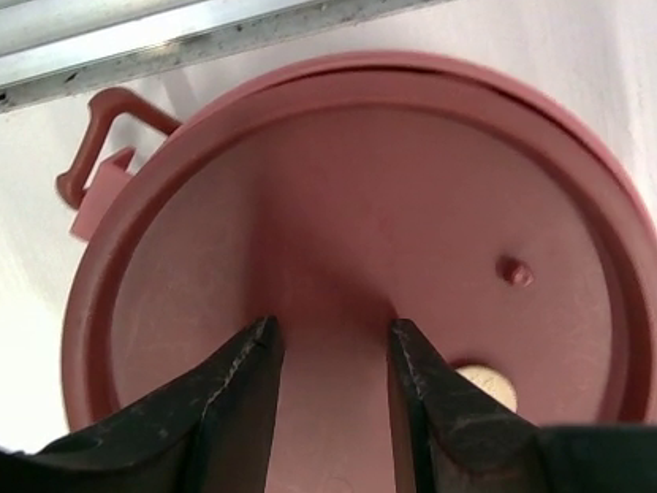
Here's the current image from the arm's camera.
does the lid fall within 0.017m of gripper tips
(yes/no)
=> no
does the small handle fall within 0.05m of gripper tips
(yes/no)
=> no
